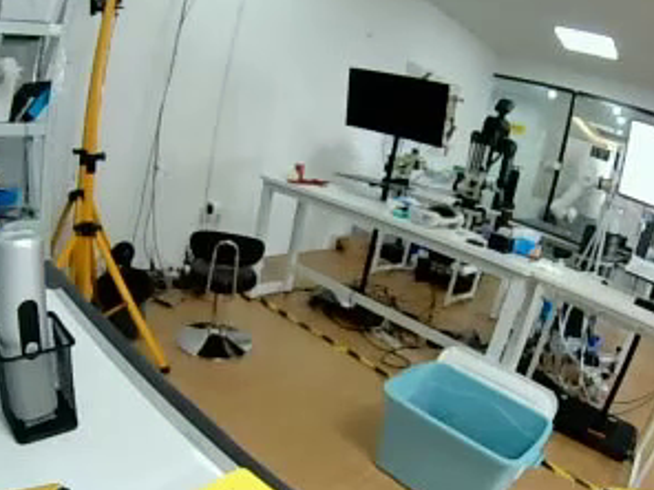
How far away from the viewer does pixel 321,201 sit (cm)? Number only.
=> 235.1
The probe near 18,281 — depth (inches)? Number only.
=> 12.6
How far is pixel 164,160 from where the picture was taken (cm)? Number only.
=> 267.6
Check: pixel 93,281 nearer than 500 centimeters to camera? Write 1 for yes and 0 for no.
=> 1
